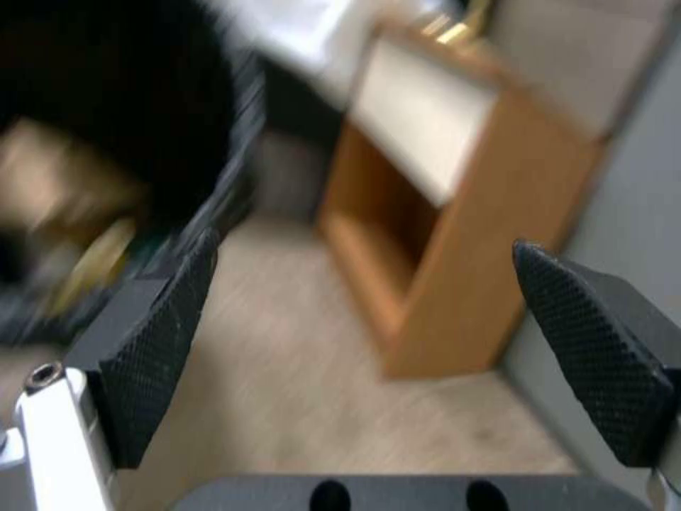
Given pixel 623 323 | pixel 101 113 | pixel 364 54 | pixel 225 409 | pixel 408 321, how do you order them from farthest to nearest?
1. pixel 364 54
2. pixel 408 321
3. pixel 225 409
4. pixel 101 113
5. pixel 623 323

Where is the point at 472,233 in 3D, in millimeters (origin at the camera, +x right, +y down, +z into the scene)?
(212, -26, 553)

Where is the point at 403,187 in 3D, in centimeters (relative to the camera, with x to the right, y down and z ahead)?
(17.1, -13.6, 93.1)

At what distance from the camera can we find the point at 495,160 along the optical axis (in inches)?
19.88

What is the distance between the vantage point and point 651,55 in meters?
0.607

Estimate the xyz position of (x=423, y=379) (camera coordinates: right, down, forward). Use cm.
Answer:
(15.5, 17.4, 64.2)

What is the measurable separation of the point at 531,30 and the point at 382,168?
411 millimetres

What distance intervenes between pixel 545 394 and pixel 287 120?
28.52 inches

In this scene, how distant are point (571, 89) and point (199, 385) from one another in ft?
2.677

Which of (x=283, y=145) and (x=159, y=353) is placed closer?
(x=159, y=353)

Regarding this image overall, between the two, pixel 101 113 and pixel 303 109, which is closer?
pixel 101 113

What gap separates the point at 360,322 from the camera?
0.677 metres

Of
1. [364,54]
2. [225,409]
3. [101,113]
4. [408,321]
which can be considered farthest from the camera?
[364,54]

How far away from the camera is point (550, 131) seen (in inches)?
20.56

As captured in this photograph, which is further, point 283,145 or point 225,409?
point 283,145

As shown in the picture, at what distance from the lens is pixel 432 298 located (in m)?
0.575

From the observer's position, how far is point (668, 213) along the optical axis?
58.6 centimetres

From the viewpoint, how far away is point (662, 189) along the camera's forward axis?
1.951 feet

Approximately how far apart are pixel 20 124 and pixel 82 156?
4.2cm

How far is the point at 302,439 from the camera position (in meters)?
0.451

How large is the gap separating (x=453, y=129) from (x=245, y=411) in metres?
0.434

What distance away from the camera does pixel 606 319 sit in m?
0.080

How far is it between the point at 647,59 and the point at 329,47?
1.905 ft
